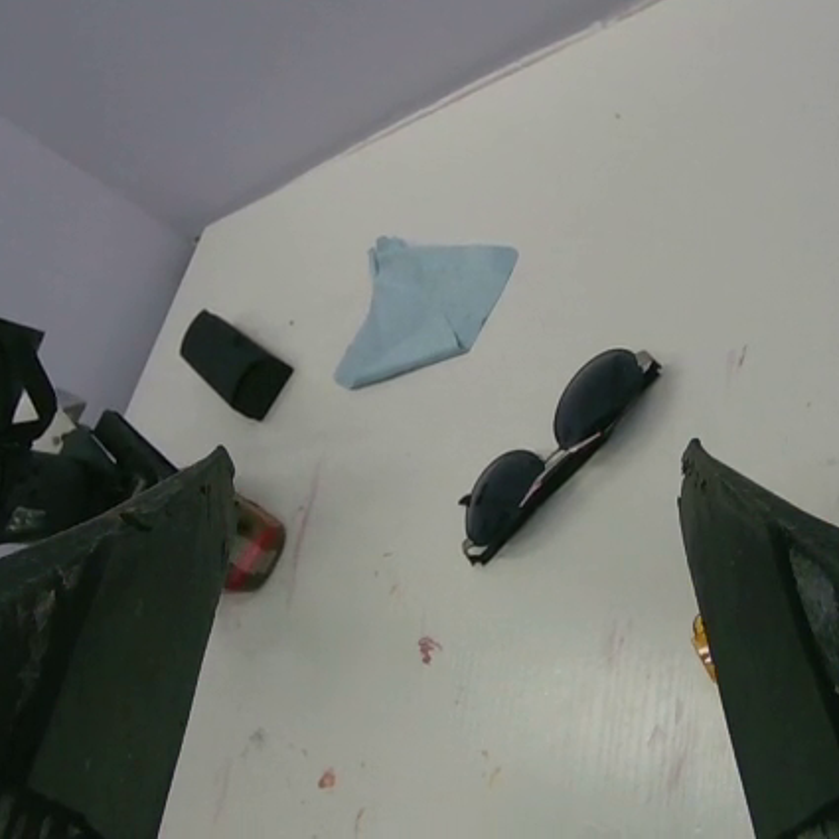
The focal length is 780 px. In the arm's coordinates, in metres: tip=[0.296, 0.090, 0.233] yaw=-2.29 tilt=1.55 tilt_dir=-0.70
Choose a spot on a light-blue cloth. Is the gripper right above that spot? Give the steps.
Light-blue cloth: at (435, 295)
Where the gripper would land: (836, 707)
Error right in the picture ≈ -0.198 m
Error up in the picture ≈ 0.317 m
Picture right, in the arm's axes = (cos(yaw), sin(yaw)) = (cos(-2.29), sin(-2.29)) = (-0.659, -0.752)
Picture up, in the arm's axes = (-sin(yaw), cos(yaw)) = (0.752, -0.659)
Move = error right · picture right + error up · picture up = -0.198 · (-0.659, -0.752) + 0.317 · (0.752, -0.659) = (0.369, -0.060) m
Target = tip + move = (0.296, 0.090) + (0.369, -0.060) = (0.665, 0.030) m
Distance to move = √(0.369² + (-0.060)²) = 0.374 m
Lined up (within 0.02 m)? 0.374 ≥ 0.02, so no
